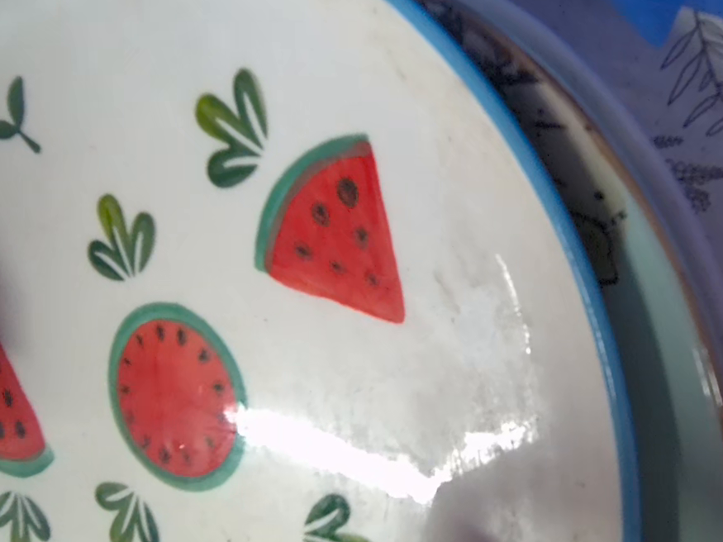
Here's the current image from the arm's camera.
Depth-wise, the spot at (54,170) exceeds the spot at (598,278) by 76 mm.
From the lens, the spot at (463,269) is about 97 mm away.
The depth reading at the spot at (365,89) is 101 mm.
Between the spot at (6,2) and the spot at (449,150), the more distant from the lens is the spot at (6,2).
